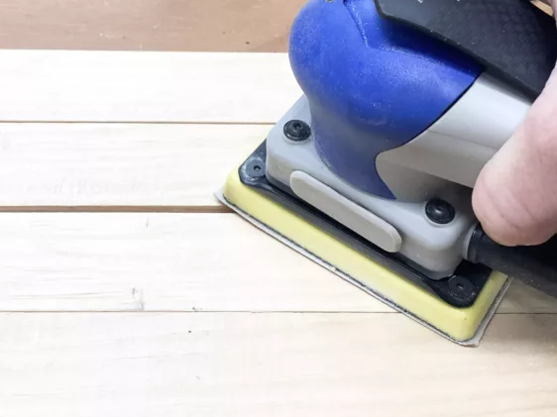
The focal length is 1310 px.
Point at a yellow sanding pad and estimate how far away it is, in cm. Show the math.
Position in the image: (367, 267)
Edge pixels: (218, 194), (484, 327)
Apparent size = sqrt((484 - 218)^2 + (327 - 194)^2) = 297 px
Real size: about 9.8 cm
Distance from the camera = focal length * real size / apparent size = 1310 * 9.8 / 297 = 43.2 cm
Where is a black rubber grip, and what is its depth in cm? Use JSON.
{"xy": [462, 7], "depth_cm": 37.9}
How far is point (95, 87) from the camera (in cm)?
49.0
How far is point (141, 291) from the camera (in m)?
0.429
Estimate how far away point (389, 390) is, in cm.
41.0
